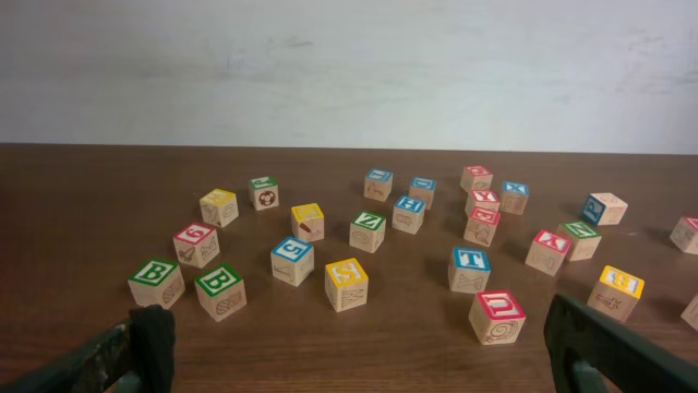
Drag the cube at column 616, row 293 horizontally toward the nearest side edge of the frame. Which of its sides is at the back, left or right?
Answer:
left
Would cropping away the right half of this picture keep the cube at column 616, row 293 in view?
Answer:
no
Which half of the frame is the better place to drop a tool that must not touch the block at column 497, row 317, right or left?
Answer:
left
